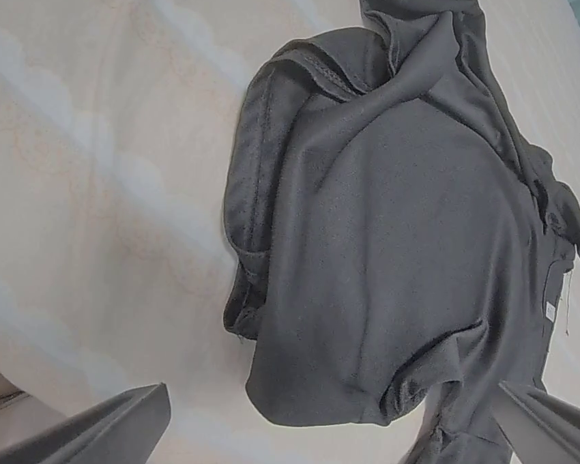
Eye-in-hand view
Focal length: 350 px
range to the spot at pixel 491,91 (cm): 29.6
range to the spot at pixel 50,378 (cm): 12.9
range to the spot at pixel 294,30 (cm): 19.4
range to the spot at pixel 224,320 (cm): 15.9
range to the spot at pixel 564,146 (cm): 48.1
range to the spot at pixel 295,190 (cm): 16.9
